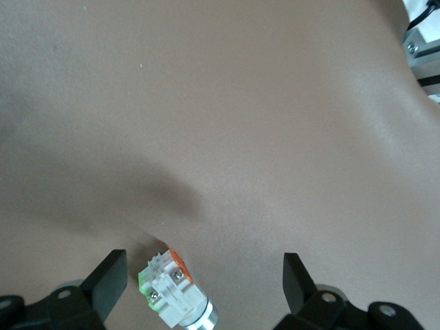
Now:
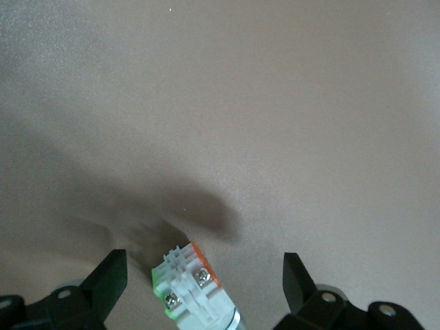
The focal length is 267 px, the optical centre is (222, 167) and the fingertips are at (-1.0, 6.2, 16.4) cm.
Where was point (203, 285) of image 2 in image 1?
[178, 282]
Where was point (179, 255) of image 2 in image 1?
[159, 260]
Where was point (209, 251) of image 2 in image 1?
[186, 256]
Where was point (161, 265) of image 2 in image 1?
[146, 269]
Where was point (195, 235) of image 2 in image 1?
[173, 243]
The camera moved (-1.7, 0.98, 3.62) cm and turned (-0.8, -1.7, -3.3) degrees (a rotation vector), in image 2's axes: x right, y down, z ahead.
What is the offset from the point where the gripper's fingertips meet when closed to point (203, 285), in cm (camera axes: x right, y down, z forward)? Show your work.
Same point in image 1: (178, 282)
Lens distortion: small
Corrected for the turn = (178, 282) rotated by (0.8, 1.7, 3.3) degrees = (180, 275)
Disparity in x = 180 - 203 = -23 px
Pixels from centre = 180 - 222 = -42 px
Depth = (focal length * move right - pixels from centre * move ahead) / disparity = (267 * (-1.7) - (-42) * 3.62) / (-23) = (-453.9 - (-152.04)) / (-23) = -301.86 / (-23) = 13.1 cm
Right of the camera = (x - centre x) * depth / focal length = (203 - 222) * 13.1 / 267 = -0.9 cm
Down from the camera = (y - centre y) * depth / focal length = (285 - 167) * 13.1 / 267 = 5.8 cm
Offset = (right, down, depth) - fingertips = (-0.9, 5.8, 13.1) - (-1.0, 6.2, 16.4) = (0.1, -0.4, -3.3) cm
If I closed now, would that point be between the fingertips? maybe
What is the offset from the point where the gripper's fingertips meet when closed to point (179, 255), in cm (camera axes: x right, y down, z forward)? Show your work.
Same point in image 1: (159, 260)
Lens distortion: small
Corrected for the turn = (159, 260) rotated by (0.8, 1.7, 3.3) degrees = (163, 252)
Disparity in x = 163 - 179 = -16 px
Pixels from centre = 163 - 222 = -59 px
Depth = (focal length * move right - pixels from centre * move ahead) / disparity = (267 * (-1.7) - (-59) * 3.62) / (-16) = (-453.9 - (-213.58)) / (-16) = -240.32 / (-16) = 15.0 cm
Right of the camera = (x - centre x) * depth / focal length = (179 - 222) * 15.0 / 267 = -2.4 cm
Down from the camera = (y - centre y) * depth / focal length = (255 - 167) * 15.0 / 267 = 4.9 cm
Offset = (right, down, depth) - fingertips = (-2.4, 4.9, 15.0) - (-1.0, 6.2, 16.4) = (-1.4, -1.3, -1.4) cm
If I closed now, would that point be between the fingertips? maybe
